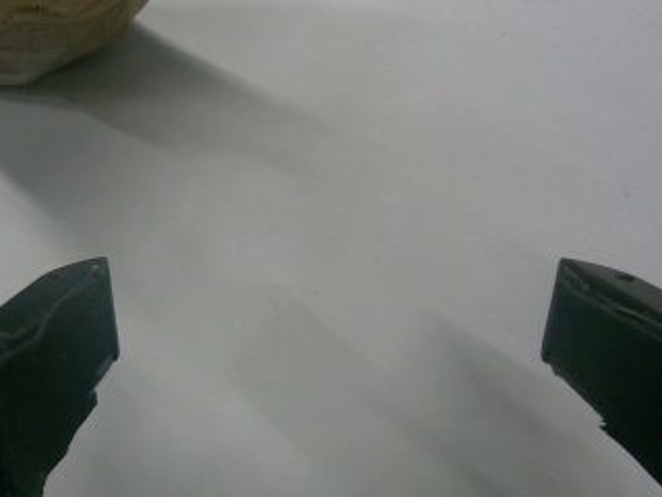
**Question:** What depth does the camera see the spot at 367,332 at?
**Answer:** 12.8cm.

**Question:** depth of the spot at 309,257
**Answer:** 13.8cm.

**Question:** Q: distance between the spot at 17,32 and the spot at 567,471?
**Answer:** 20.4cm.

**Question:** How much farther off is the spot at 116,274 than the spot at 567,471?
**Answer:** 2.6cm.

